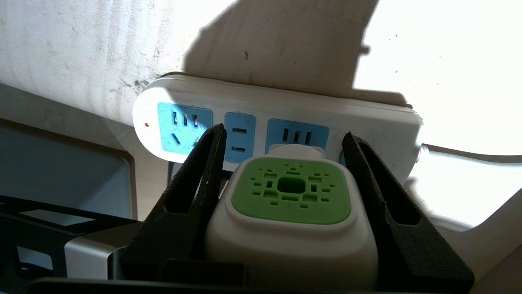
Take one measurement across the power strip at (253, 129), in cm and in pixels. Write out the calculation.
Actual size ≈ 18.9 cm
Opposite edges: (133, 112), (417, 153)
Size in the image = √((417 - 133)² + (153 - 112)²) = 287 px
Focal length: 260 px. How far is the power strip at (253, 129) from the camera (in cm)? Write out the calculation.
Distance from the camera = focal length × actual size / size in the image = 260 × 18.9 / 287 = 17.1 cm
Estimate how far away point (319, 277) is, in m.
0.067
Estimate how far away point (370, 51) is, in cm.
16.6
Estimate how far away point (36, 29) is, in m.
0.194
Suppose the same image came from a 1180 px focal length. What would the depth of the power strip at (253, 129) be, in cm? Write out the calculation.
Distance from the camera = focal length × actual size / size in the image = 1180 × 18.9 / 287 = 77.7 cm
